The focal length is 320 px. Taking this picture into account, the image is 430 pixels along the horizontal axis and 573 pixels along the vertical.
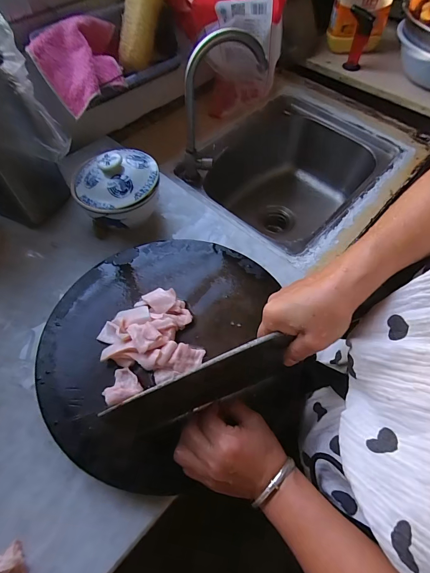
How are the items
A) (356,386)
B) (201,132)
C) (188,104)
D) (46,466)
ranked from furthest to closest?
(201,132)
(188,104)
(46,466)
(356,386)

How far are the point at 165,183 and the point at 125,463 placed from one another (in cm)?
48.5

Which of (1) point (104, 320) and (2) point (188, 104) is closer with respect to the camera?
(1) point (104, 320)

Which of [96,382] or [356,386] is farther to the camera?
[96,382]

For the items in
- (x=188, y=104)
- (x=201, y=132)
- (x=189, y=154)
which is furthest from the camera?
(x=201, y=132)

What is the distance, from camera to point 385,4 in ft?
2.62

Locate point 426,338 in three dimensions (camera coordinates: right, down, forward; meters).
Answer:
(0.163, 0.041, 0.241)

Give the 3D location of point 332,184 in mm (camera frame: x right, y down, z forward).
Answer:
(370, -320, 997)

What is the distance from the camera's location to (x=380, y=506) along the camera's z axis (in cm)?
21.0

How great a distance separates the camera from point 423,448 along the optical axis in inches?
8.33

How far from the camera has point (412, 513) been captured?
0.597ft

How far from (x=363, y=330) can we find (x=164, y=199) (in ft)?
1.45

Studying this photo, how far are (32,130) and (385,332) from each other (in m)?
0.51

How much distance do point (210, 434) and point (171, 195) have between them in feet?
1.46

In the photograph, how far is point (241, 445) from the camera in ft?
1.00

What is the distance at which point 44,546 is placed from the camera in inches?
13.71

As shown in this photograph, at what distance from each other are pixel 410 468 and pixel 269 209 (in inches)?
32.61

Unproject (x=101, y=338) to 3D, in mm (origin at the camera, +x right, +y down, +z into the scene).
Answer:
(-148, 68, 419)

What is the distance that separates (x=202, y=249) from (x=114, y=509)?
0.35m

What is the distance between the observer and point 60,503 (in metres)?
0.37

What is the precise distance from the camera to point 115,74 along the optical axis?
0.56 m

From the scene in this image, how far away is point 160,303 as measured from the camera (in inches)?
16.87

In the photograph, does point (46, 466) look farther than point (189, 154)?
No
